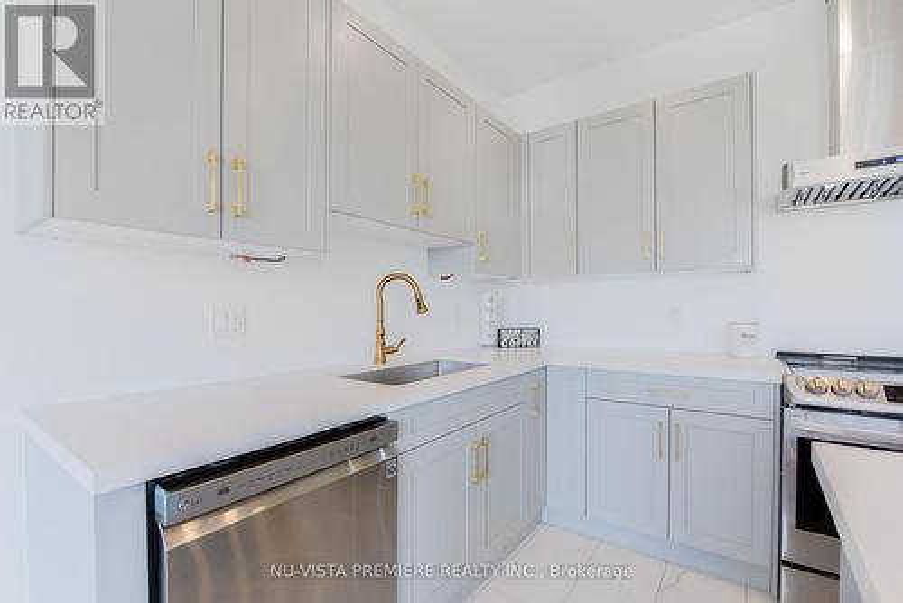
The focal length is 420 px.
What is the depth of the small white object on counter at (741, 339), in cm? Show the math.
Edges: (742, 321), (742, 357)
Actual size: about 18.0 cm
Size in the image = 357 - 321 = 36 px
Depth = focal length * actual size / size in the image = 420 * 18.0 / 36 = 210.0 cm
